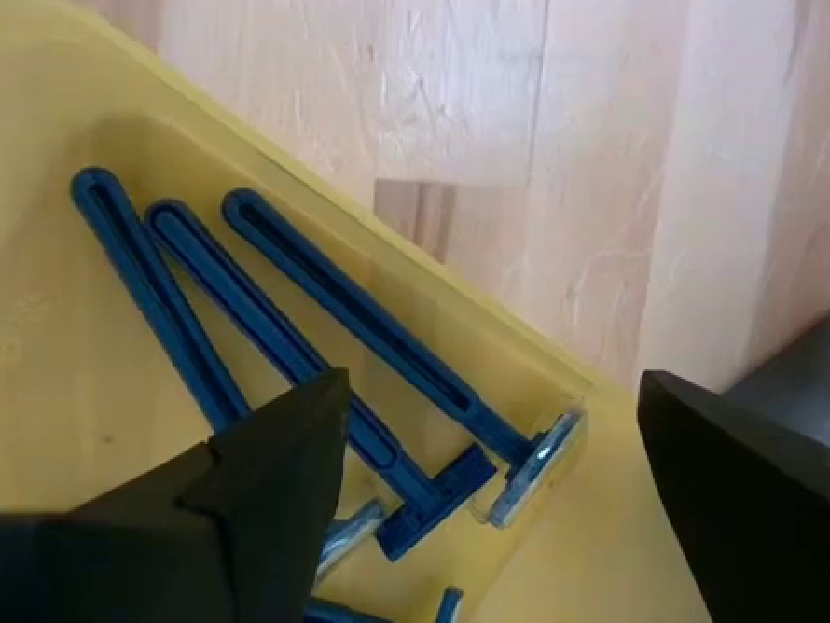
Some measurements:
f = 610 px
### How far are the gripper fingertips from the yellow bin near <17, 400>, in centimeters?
12.0 centimeters

